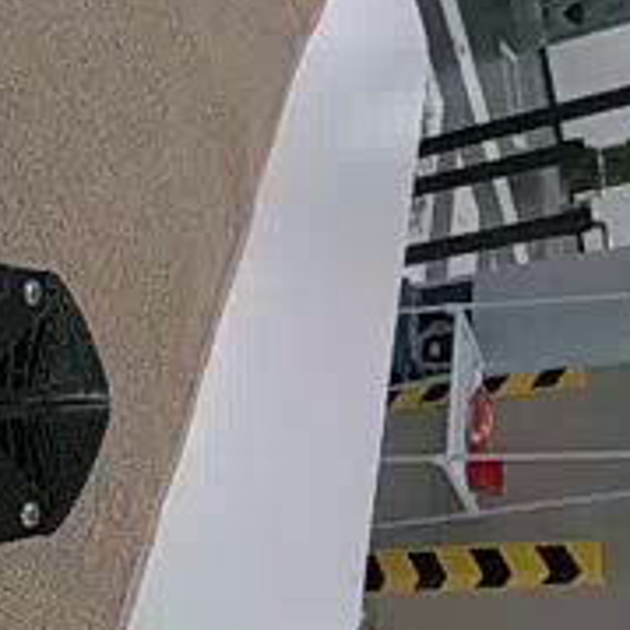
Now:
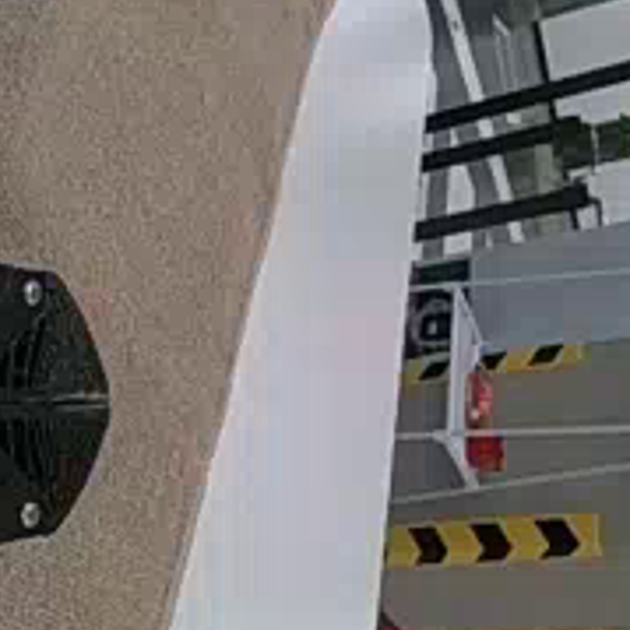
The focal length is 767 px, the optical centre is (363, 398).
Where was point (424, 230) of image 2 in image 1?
[428, 251]
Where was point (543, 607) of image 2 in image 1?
out of view
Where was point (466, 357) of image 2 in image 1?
[467, 379]
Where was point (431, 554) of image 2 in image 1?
[430, 579]
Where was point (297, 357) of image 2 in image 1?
[269, 384]
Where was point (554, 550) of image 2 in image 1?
[555, 578]
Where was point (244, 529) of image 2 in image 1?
[202, 570]
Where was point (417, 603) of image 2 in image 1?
[415, 629]
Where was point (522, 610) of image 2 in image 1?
out of view
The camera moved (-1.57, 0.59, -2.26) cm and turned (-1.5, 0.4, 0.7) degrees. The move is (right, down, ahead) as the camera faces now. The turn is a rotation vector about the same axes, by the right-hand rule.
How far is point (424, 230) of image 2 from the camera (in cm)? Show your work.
Same point in image 1: (428, 251)
Lens distortion: small
Without the rotation = (428, 251) rotated by (1.5, -0.4, -0.7) degrees = (421, 229)
Parallax in x = 421 - 424 = -3 px, too small to triangulate
Depth: about 233.5 cm
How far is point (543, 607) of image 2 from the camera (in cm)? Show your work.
Same point in image 1: out of view, so can't triangulate
Depth: about 251.8 cm
